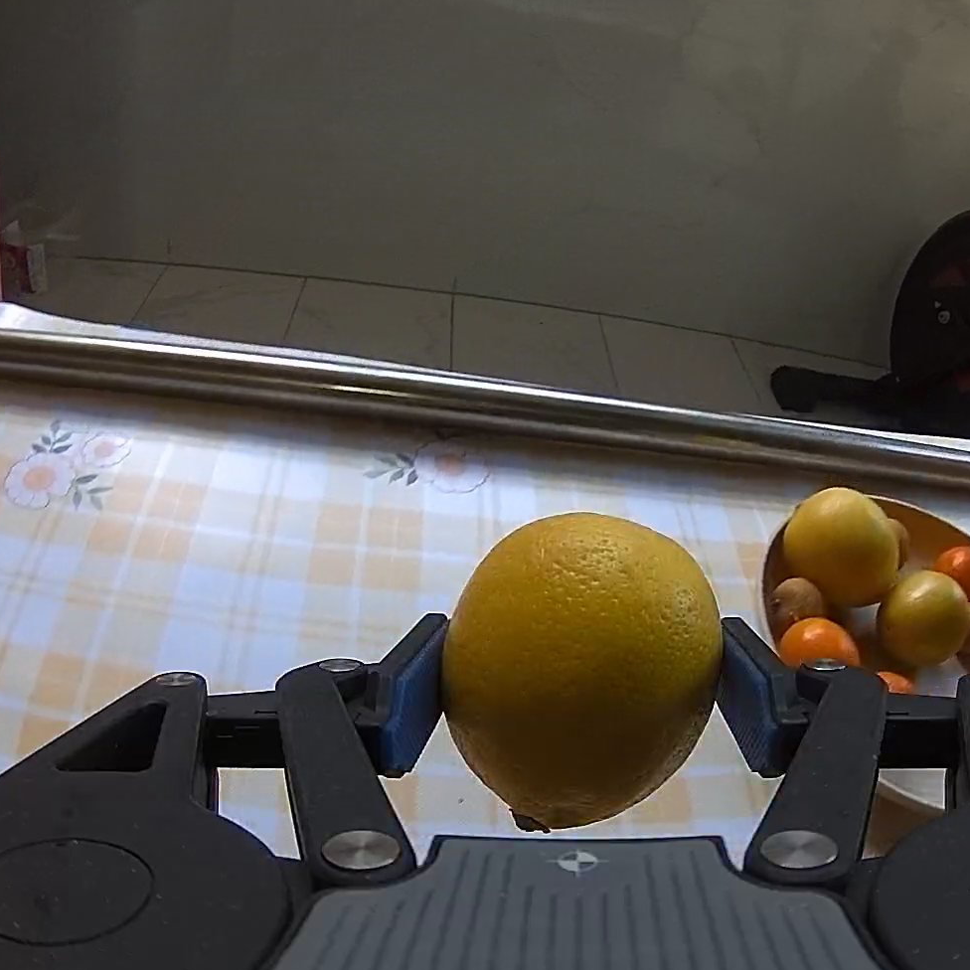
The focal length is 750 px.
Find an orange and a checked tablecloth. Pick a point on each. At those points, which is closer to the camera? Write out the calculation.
Orange: at (581, 669), depth ≈ 11.3 cm
Checked tablecloth: at (97, 579), depth ≈ 26.5 cm
Depths: 11.3 < 26.5
Answer: orange
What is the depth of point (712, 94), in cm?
121.6
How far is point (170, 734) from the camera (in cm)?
7.7
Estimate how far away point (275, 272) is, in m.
1.345
